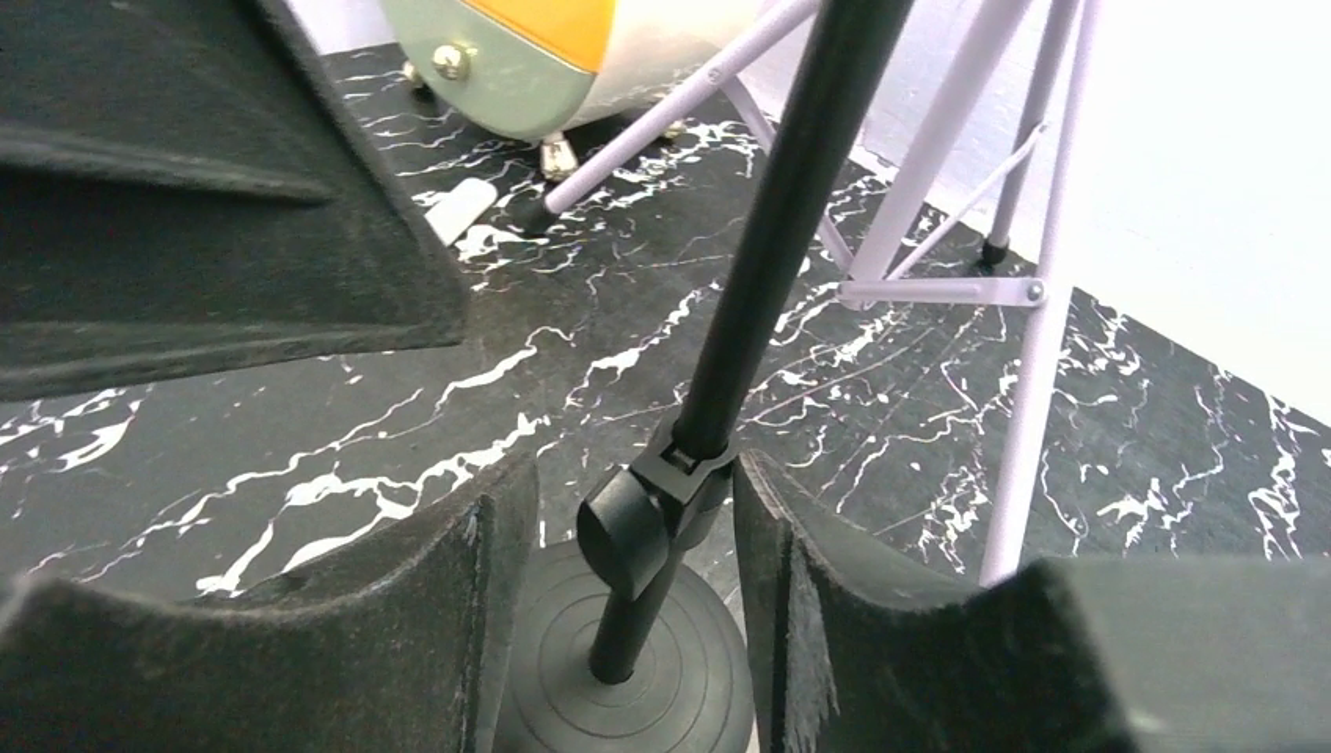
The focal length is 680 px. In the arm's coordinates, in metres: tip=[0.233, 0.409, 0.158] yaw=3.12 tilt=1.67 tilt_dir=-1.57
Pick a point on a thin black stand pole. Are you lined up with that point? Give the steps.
Thin black stand pole: pixel (848, 63)
Where the gripper would land if it went straight down: (631, 463)
Gap right in the picture ≈ 0.016 m
Gap up in the picture ≈ -0.001 m
Picture right, in the arm's axes = (cos(yaw), sin(yaw)) = (cos(3.12), sin(3.12)) = (-1.000, 0.022)
Picture up, in the arm's axes = (-sin(yaw), cos(yaw)) = (-0.022, -1.000)
Move = gap right · picture right + gap up · picture up = 0.016 · (-1.000, 0.022) + (-0.001) · (-0.022, -1.000) = (-0.016, 0.001) m
Goal = tip + move = (0.233, 0.409) + (-0.016, 0.001) = (0.217, 0.410) m
Distance to move = √((-0.016)² + 0.001²) = 0.016 m
Lined up (within 0.02 m)? 0.016 < 0.02, so yes
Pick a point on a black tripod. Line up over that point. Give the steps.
Black tripod: pixel (622, 686)
Where the gripper would land if it went straight down: (631, 463)
Gap right in the picture ≈ 0.016 m
Gap up in the picture ≈ 0.003 m
Picture right, in the arm's axes = (cos(yaw), sin(yaw)) = (cos(3.12), sin(3.12)) = (-1.000, 0.022)
Picture up, in the arm's axes = (-sin(yaw), cos(yaw)) = (-0.022, -1.000)
Move = gap right · picture right + gap up · picture up = 0.016 · (-1.000, 0.022) + 0.003 · (-0.022, -1.000) = (-0.016, -0.003) m
Goal = tip + move = (0.233, 0.409) + (-0.016, -0.003) = (0.217, 0.406) m
Distance to move = √((-0.016)² + (-0.003)²) = 0.016 m
Lined up already (within 0.02 m)? 0.016 < 0.02, so yes
